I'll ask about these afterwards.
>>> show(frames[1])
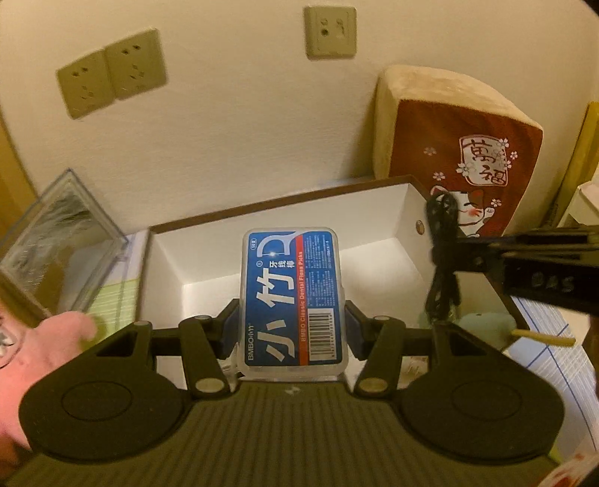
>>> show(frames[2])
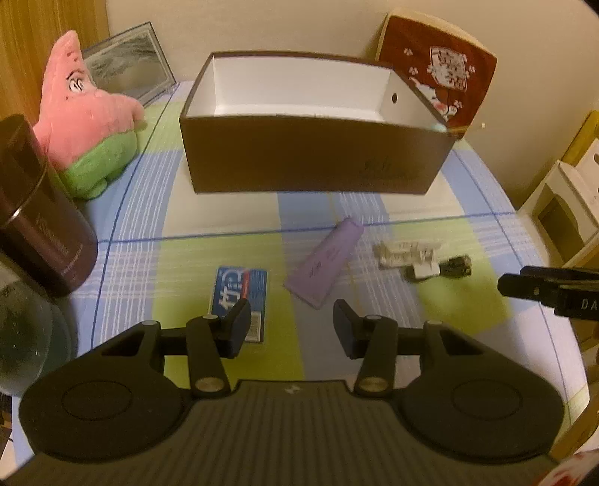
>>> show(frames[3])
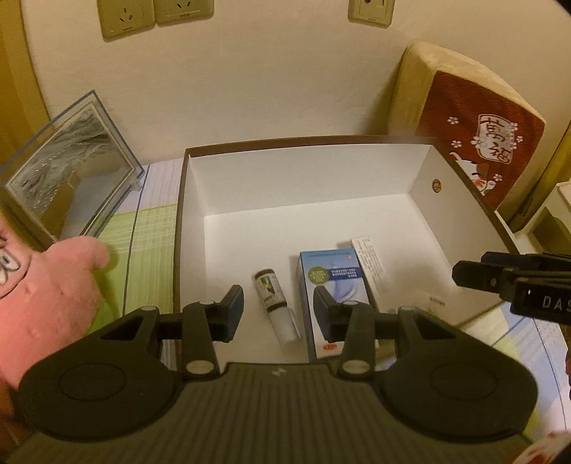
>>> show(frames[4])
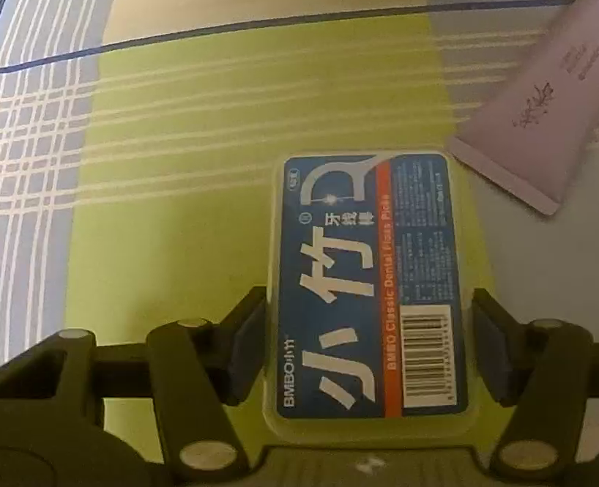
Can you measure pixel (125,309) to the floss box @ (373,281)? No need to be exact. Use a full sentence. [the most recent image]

distance from pixel (125,309) to the floss box @ (373,281) is roughly 9 cm

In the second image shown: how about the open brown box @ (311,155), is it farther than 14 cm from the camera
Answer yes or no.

Yes.

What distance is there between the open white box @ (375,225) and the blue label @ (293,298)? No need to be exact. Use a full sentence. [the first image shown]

The distance of the open white box @ (375,225) from the blue label @ (293,298) is about 28 cm.

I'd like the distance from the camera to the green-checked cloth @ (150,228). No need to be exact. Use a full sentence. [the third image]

The camera sees the green-checked cloth @ (150,228) at a depth of 35 cm.

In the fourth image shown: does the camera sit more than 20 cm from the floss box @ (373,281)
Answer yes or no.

No.

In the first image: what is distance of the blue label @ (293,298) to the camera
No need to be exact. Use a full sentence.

The range from the camera to the blue label @ (293,298) is 14 cm.

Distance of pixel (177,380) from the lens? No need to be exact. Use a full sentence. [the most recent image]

The estimated depth of pixel (177,380) from the camera is 9 cm.

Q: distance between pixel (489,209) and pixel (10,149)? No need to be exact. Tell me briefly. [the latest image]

Pixel (489,209) and pixel (10,149) sit about 20 cm from each other.

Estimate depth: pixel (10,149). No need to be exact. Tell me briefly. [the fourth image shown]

The distance between the lens and pixel (10,149) is 21 cm.

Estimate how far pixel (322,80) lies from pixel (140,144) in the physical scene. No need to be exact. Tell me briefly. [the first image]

The distance of pixel (140,144) from pixel (322,80) is about 31 cm.

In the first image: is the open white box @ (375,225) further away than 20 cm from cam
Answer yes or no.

Yes.

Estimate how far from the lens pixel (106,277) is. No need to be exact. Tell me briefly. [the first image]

In camera coordinates, pixel (106,277) has a depth of 39 cm.

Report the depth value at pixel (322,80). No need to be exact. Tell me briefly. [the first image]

The range from the camera to pixel (322,80) is 40 cm.

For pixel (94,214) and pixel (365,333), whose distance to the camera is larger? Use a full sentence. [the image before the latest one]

When pixel (94,214) and pixel (365,333) are compared by camera distance, the farther is pixel (94,214).

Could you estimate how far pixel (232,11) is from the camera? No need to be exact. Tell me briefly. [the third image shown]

The depth at pixel (232,11) is 29 cm.

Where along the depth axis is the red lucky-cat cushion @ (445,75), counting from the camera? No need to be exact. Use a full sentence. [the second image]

The red lucky-cat cushion @ (445,75) has a depth from the camera of 42 cm.

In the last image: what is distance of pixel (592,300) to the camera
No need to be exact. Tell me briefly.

Pixel (592,300) sits 16 cm from the camera.

